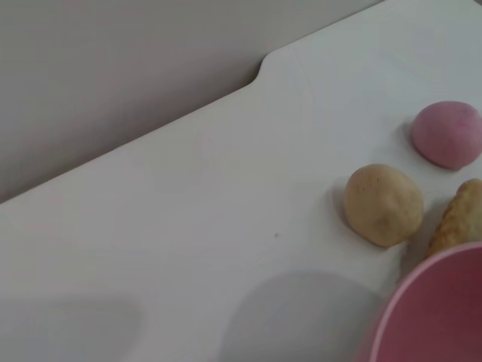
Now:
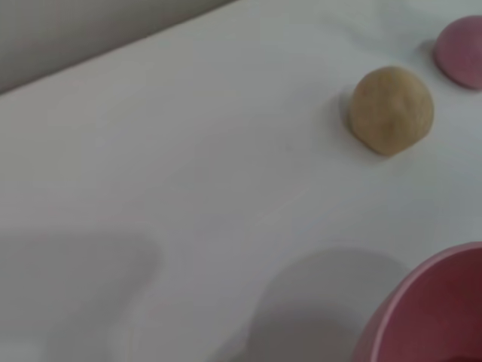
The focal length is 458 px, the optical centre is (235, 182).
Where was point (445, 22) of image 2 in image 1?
[421, 106]
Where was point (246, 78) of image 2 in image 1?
[238, 168]
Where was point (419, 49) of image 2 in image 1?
[397, 131]
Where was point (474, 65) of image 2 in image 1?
[449, 149]
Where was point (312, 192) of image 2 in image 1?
[304, 278]
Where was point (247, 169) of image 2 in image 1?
[241, 257]
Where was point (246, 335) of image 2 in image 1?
out of view
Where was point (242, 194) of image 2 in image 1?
[237, 283]
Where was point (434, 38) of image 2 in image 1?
[412, 122]
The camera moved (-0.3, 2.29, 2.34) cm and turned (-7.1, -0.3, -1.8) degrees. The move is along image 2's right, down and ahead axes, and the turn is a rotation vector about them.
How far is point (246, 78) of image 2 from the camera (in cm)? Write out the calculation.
Same point in image 1: (238, 168)
Lens distortion: small
Without the rotation = (238, 168) rotated by (7.1, 0.3, 1.8) degrees = (242, 111)
Shift in y = 111 - 78 = 33 px
Pixels from centre = 111 - 182 = -71 px
Depth = (focal length × move down - pixels from centre × move ahead) / shift = (458 × 2.29 - (-71) × 2.34) / 33 = (1048.82 - (-166.14)) / 33 = 1214.96 / 33 = 36.8 cm
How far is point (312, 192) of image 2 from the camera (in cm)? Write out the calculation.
Same point in image 1: (304, 278)
Lens distortion: small
Without the rotation = (304, 278) rotated by (7.1, 0.3, 1.8) degrees = (303, 222)
Shift in y = 222 - 192 = 30 px
Pixels from centre = 222 - 182 = 40 px
Depth = (focal length × move down - pixels from centre × move ahead) / shift = (458 × 2.29 - 40 × 2.34) / 30 = (1048.82 - 93.6) / 30 = 955.22 / 30 = 31.8 cm
